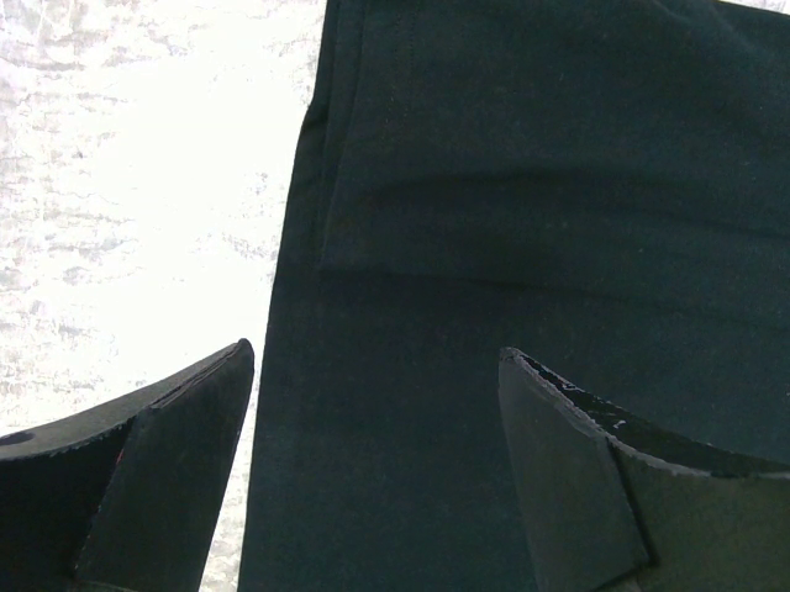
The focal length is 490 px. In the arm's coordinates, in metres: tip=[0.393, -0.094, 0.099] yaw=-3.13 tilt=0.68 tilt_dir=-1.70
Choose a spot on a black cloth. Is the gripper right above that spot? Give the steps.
Black cloth: at (549, 179)
Spot straight below the gripper: (361, 300)
Error right in the picture ~ 0.085 m
Error up in the picture ~ 0.057 m
Picture right, in the arm's axes = (cos(yaw), sin(yaw)) = (cos(-3.13), sin(-3.13)) = (-1.000, -0.012)
Picture up, in the arm's axes = (-sin(yaw), cos(yaw)) = (0.012, -1.000)
Move = error right * picture right + error up * picture up = 0.085 * (-1.000, -0.012) + 0.057 * (0.012, -1.000) = (-0.084, -0.058) m
Goal = tip + move = (0.393, -0.094) + (-0.084, -0.058) = (0.309, -0.152) m
Distance to move = sqrt((-0.084)**2 + (-0.058)**2) = 0.102 m
Lined up (within 0.02 m)? 0.102 >= 0.02, so no
